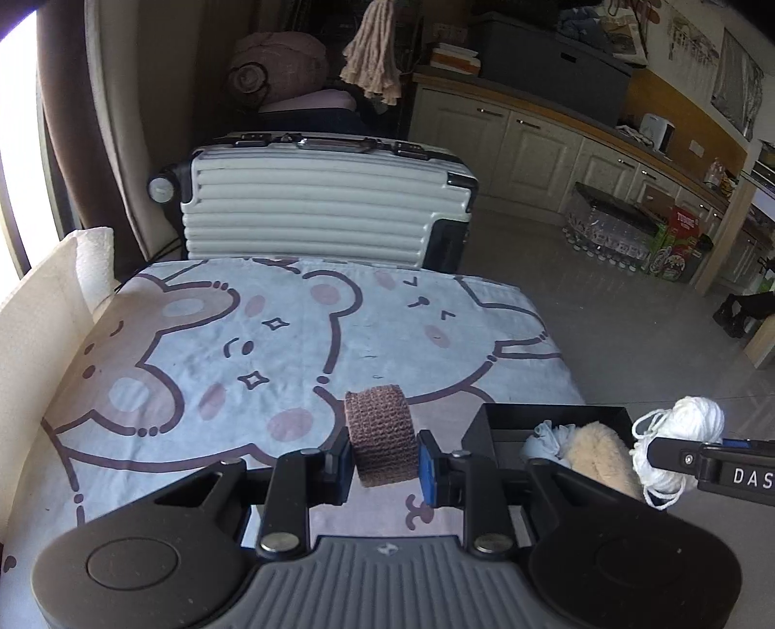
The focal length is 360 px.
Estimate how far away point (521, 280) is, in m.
1.045
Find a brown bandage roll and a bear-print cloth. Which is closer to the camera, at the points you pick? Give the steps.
Brown bandage roll: at (378, 415), depth ≈ 13.5 cm
Bear-print cloth: at (206, 363), depth ≈ 41.3 cm
Comparison: 13.5 < 41.3
Answer: brown bandage roll
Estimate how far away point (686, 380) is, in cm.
84.5
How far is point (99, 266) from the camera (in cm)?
41.8
